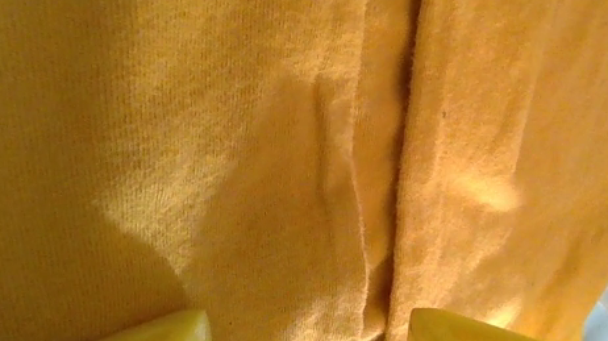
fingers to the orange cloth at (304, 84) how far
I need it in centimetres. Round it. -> 5
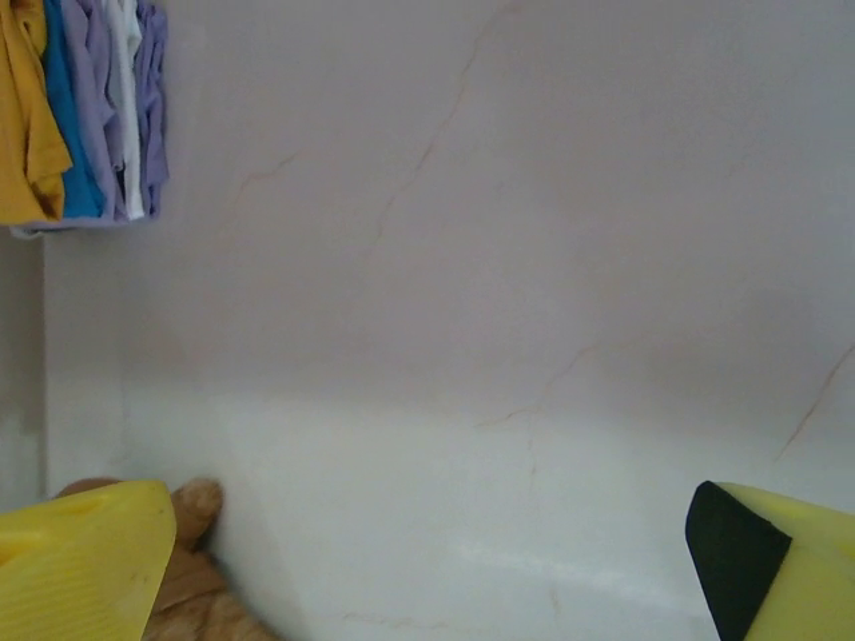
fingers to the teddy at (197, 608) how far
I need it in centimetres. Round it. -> 41
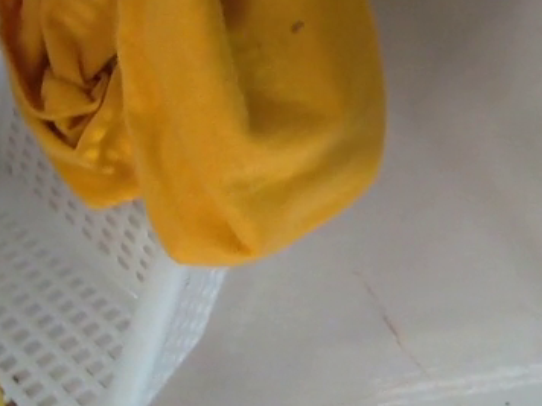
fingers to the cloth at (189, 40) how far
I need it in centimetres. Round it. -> 9
